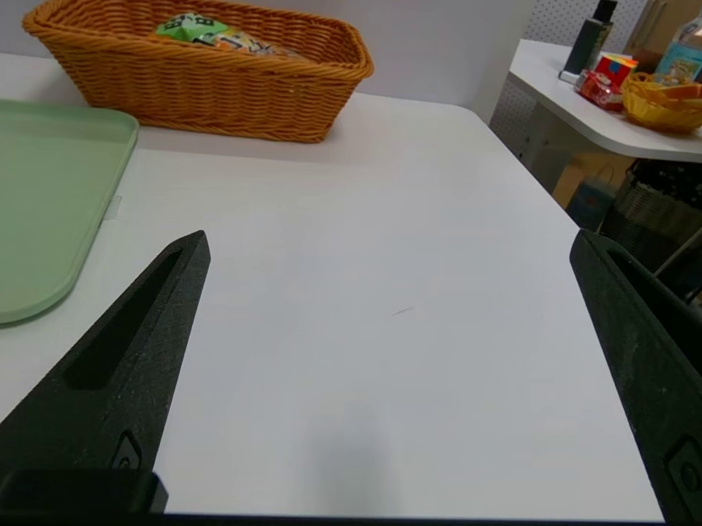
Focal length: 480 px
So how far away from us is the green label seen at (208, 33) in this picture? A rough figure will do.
Its depth is about 18 inches.
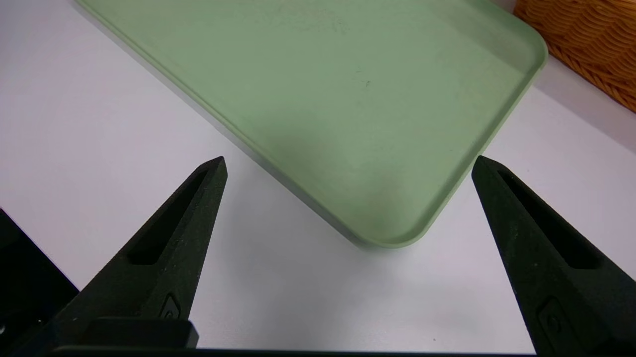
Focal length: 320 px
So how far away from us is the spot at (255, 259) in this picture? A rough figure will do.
Its depth is about 9 inches.
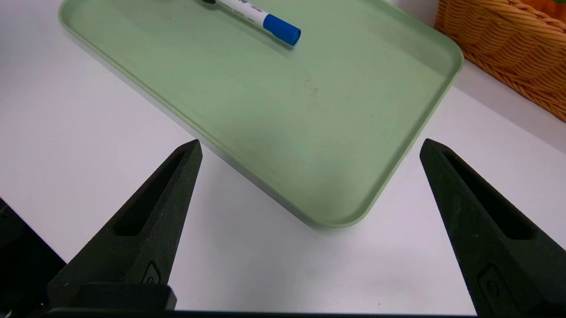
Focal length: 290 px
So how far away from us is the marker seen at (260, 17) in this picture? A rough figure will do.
Its depth is about 12 inches.
